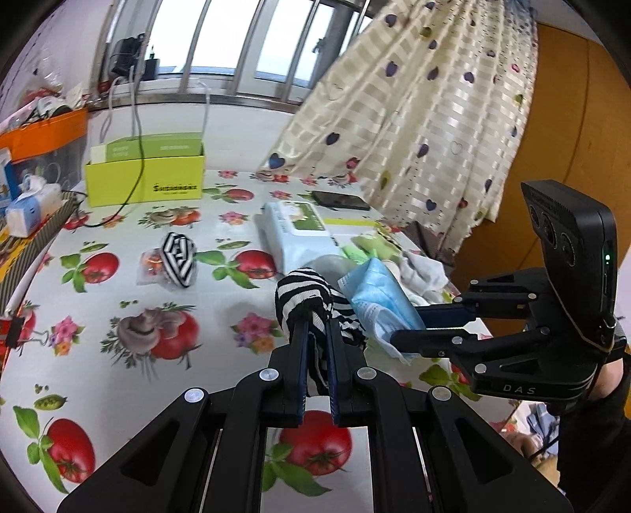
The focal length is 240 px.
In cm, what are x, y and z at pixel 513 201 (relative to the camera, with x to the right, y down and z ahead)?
(82.6, -26.5, 72.6)

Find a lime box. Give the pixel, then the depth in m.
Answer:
(146, 178), 0.354 m

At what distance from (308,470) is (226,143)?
25.83 inches

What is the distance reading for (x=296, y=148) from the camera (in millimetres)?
581

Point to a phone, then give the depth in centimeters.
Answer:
[339, 199], 60.1 centimeters

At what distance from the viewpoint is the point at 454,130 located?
2.072 feet

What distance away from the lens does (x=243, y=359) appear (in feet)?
0.709

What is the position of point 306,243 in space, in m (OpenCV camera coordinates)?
(-0.009, -0.028, 0.305)

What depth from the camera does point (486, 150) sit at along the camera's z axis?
2.191ft

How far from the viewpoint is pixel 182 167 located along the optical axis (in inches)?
14.90

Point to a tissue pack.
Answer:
(31,205)

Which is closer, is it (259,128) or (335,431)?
(335,431)

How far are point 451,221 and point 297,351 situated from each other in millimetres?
996

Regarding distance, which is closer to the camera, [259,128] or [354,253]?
[354,253]

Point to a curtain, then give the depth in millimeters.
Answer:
[414,118], 582 millimeters

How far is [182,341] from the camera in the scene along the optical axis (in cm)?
20.9

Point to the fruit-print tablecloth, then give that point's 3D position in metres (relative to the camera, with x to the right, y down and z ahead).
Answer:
(118, 307), at (-0.220, 0.048, 0.206)

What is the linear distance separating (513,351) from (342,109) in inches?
23.74

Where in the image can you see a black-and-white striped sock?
[303, 300]

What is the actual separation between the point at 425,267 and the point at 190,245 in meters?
0.313

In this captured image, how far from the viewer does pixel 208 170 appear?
559 mm

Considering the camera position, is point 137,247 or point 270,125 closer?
point 137,247

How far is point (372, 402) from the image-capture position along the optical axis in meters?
0.065
